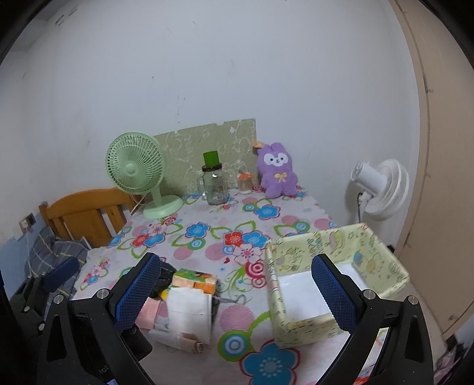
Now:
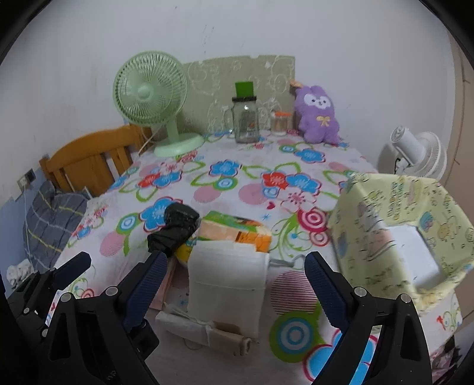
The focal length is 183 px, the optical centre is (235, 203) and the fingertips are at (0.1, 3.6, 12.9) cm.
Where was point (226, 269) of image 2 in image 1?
[186, 302]
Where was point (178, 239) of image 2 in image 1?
[161, 286]
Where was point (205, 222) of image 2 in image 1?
[175, 276]
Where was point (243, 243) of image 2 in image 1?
[196, 288]
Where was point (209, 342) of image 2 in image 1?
[179, 346]
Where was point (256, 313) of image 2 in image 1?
[205, 328]
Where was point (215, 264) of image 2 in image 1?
[180, 299]
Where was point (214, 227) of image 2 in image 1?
[180, 279]
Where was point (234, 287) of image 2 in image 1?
[190, 312]
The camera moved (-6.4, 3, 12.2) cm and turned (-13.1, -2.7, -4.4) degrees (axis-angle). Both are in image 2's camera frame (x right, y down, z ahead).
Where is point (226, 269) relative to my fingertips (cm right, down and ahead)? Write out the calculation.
In image 1: (186, 302)
Lens distortion: too large to triangulate
Depth ~ 15.2 cm
Right of the camera ~ -0.8 cm
Down from the camera ~ 5.8 cm
From the fingertips = (right, down, depth) - fingertips = (-0.8, 5.8, 15.2) - (0.1, 3.6, 12.9) = (-0.9, 2.2, 2.3) cm
Would closing now pinch that exact spot? no
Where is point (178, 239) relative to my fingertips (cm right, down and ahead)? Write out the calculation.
In image 1: (161, 286)
Lens distortion: too large to triangulate
Depth ~ 20.8 cm
Right of the camera ~ -6.8 cm
Down from the camera ~ 4.3 cm
From the fingertips = (right, down, depth) - fingertips = (-6.8, 4.3, 20.8) - (0.1, 3.6, 12.9) = (-6.9, 0.7, 7.9) cm
Would closing now pinch that exact spot? no
